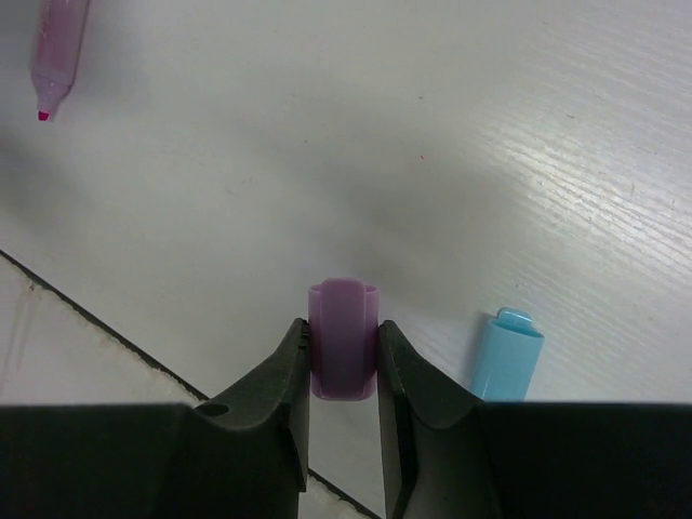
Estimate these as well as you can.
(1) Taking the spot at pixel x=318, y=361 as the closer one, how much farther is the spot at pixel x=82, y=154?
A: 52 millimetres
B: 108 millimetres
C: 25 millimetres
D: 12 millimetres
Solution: B
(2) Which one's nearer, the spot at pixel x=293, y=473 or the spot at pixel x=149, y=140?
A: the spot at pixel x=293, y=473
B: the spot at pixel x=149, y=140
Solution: A
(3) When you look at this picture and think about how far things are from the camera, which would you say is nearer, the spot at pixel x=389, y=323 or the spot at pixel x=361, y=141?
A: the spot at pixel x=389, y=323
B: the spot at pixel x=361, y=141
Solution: A
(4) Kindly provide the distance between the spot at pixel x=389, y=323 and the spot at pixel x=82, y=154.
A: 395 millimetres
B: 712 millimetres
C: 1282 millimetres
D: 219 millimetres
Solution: D
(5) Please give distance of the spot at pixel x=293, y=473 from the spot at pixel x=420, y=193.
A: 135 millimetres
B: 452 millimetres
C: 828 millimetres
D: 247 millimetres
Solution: A
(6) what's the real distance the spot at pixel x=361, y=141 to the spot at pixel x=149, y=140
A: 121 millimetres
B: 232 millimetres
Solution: A
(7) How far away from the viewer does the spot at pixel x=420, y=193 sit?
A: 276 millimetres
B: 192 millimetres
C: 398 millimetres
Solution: B
